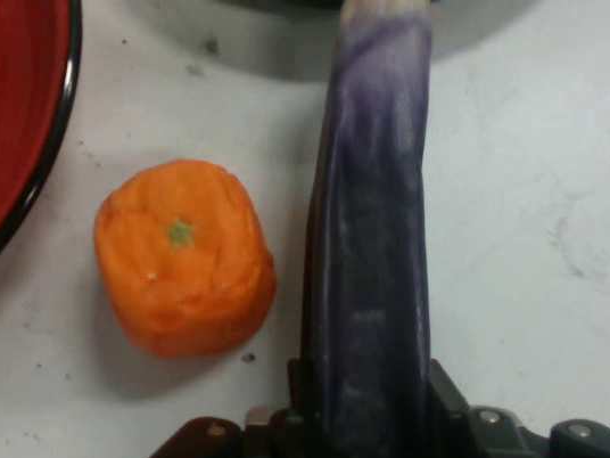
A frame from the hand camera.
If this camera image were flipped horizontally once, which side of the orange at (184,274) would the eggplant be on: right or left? left
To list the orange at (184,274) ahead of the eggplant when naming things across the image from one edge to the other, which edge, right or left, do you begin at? left
